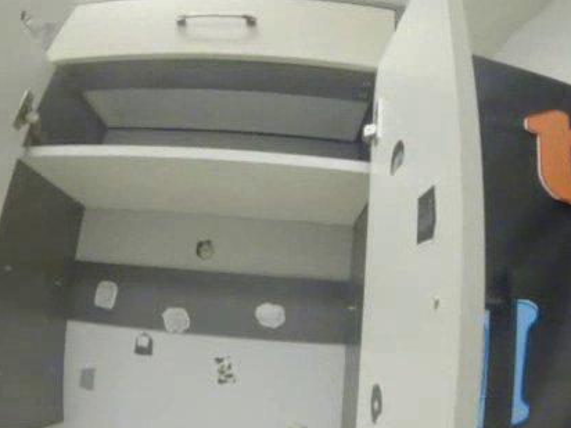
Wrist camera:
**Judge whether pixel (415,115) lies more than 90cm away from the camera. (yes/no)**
no

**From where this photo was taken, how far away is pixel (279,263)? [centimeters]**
about 77.7cm

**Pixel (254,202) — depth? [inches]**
about 28.3in

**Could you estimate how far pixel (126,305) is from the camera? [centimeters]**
about 74.1cm

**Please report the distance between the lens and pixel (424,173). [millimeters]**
about 314mm

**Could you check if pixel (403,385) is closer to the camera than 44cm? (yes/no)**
yes

